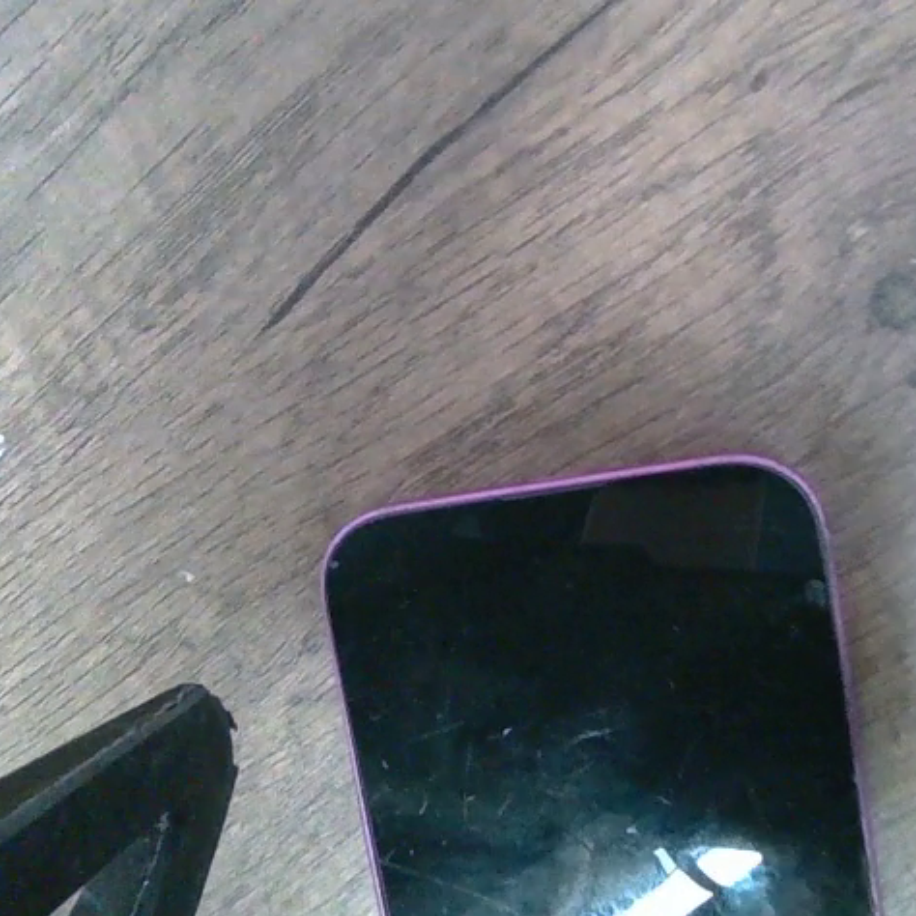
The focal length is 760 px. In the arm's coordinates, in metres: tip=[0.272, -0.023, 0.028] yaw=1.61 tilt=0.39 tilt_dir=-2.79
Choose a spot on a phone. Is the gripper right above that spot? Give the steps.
Phone: pixel (594, 671)
Spot straight below the gripper: (591, 707)
Error right in the picture ≈ 0.000 m
Error up in the picture ≈ 0.005 m
Picture right, in the arm's axes = (cos(yaw), sin(yaw)) = (cos(1.61), sin(1.61)) = (-0.039, 0.999)
Picture up, in the arm's axes = (-sin(yaw), cos(yaw)) = (-0.999, -0.039)
Move = error right × picture right + error up × picture up = 0.000 × (-0.039, 0.999) + 0.005 × (-0.999, -0.039) = (-0.005, 0.000) m
Goal = tip + move = (0.272, -0.023) + (-0.005, 0.000) = (0.267, -0.023) m
Length of the move = √((-0.005)² + 0.000²) = 0.005 m
Lined up (within 0.02 m)? 0.005 < 0.02, so yes
